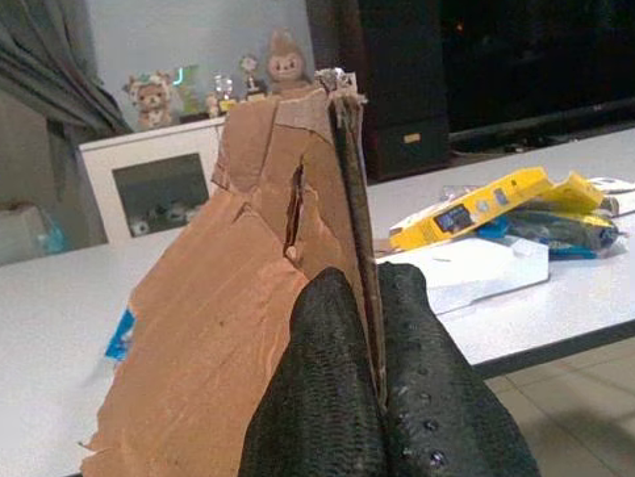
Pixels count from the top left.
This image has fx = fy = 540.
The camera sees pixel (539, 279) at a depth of 48.5 centimetres.
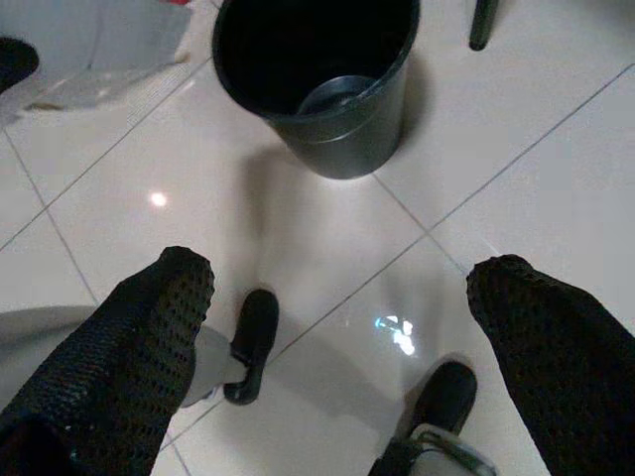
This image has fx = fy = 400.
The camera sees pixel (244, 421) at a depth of 63.5 centimetres.
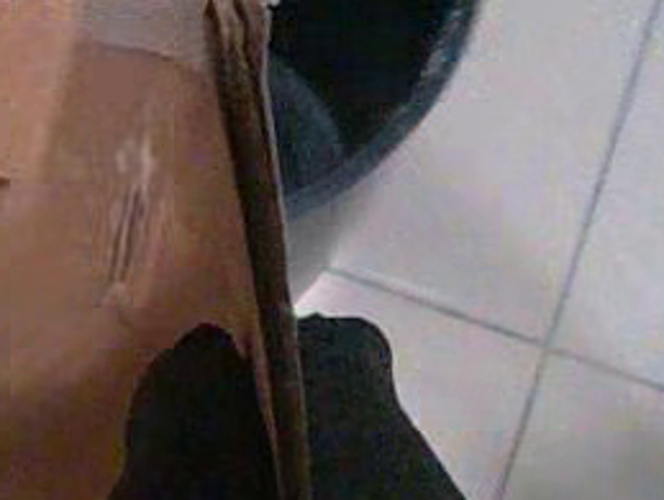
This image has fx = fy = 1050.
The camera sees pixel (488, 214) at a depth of 62.4 centimetres.
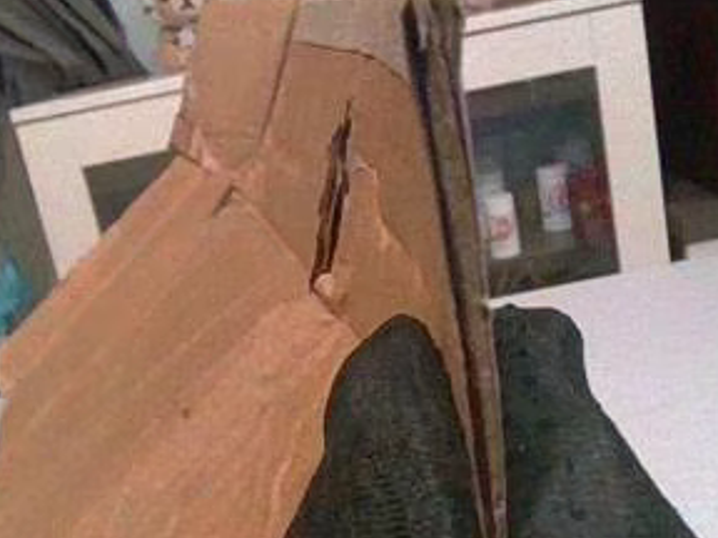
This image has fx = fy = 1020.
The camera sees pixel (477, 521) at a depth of 6.6 centimetres.
